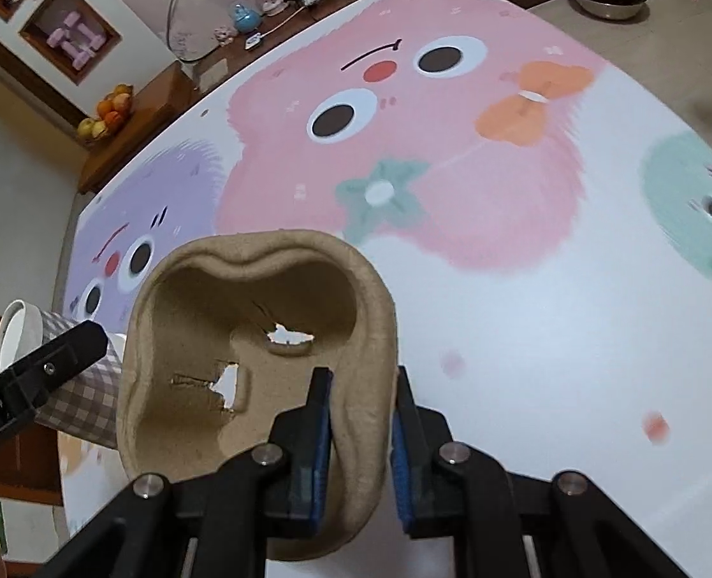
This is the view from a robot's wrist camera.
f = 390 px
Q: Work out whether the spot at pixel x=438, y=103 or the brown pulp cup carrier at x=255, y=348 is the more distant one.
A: spot at pixel x=438, y=103
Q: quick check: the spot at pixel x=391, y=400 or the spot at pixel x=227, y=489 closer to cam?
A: spot at pixel x=227, y=489
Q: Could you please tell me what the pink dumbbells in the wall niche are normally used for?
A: They are normally used for exercise and strength training.
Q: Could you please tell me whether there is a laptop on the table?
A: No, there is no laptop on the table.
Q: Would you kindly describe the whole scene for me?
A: A black gripper is holding a brown moulded pulp item over a white surface printed with fuzzy cartoon characters. A checked cup is at the left, held by or close to another black gripper. In the background there are some fruit on a wooden cabinet and a pair of pink dumbbells in a wall niche.
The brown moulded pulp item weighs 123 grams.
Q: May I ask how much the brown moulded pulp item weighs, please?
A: The brown moulded pulp item weighs 123 grams.
